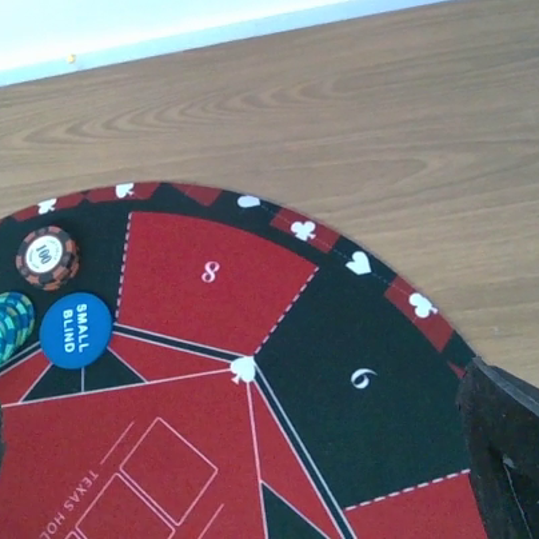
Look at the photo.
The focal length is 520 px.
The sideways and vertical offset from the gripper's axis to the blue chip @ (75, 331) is 9.7 centimeters left and 13.7 centimeters down.
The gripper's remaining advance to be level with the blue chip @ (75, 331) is 19.3 centimeters.
